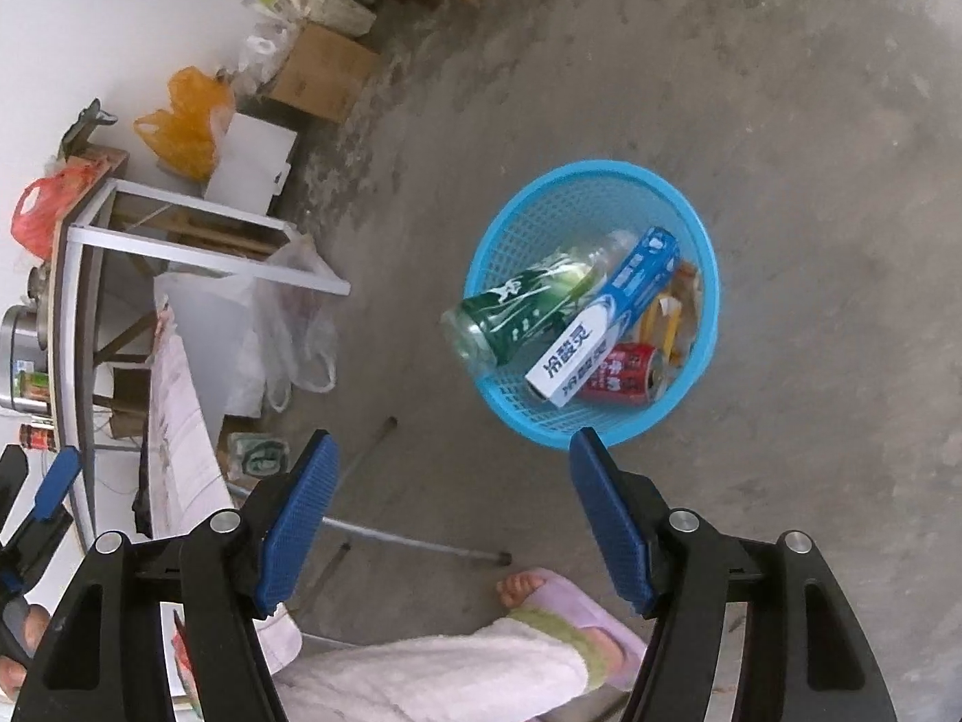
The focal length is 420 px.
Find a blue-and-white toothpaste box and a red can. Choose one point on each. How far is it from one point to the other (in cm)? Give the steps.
Blue-and-white toothpaste box: pixel (608, 321), depth ~ 35.9 cm
Red can: pixel (622, 373), depth ~ 37.1 cm
Gap across the image ~ 5.1 cm
Depth gap = 37.1 - 35.9 = 1.2 cm
Total distance = sqrt(gap across the image**2 + depth gap**2) = sqrt(5.1**2 + 1.2**2) = 5.2 cm
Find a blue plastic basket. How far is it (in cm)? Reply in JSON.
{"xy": [546, 211], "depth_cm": 41.2}
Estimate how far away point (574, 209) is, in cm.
40.7
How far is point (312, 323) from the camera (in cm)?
108.5
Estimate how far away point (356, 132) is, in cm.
114.9
